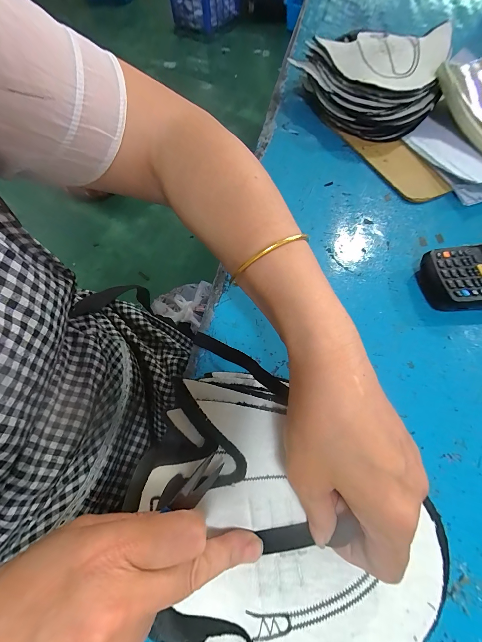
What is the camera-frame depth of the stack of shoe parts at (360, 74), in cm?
40.9
